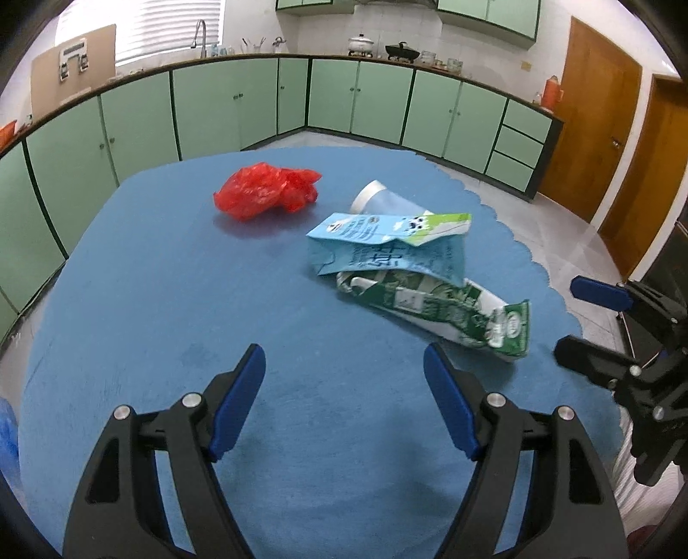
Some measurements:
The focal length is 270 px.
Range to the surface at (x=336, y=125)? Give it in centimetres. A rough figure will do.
211
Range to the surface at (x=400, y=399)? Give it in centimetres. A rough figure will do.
15
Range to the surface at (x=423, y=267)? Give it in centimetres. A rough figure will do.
16
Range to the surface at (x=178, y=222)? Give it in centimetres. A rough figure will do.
25
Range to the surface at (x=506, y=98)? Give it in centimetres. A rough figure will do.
132
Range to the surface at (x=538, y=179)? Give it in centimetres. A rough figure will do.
158
